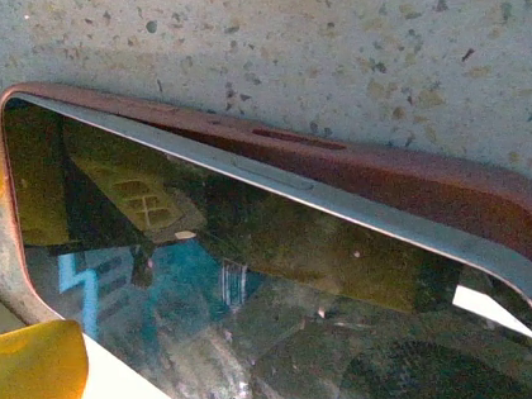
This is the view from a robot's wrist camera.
[INFO] distance, fingertips to the phone at (252, 260): 1.7 centimeters
[INFO] left or right from the gripper to the pink case at (380, 176): right
[INFO] jaw tips to the pink case at (380, 176) forward along the tool axis: 1.4 centimeters
[INFO] the pink case at (380, 176) up/down offset (gripper frame): 2.9 centimeters up
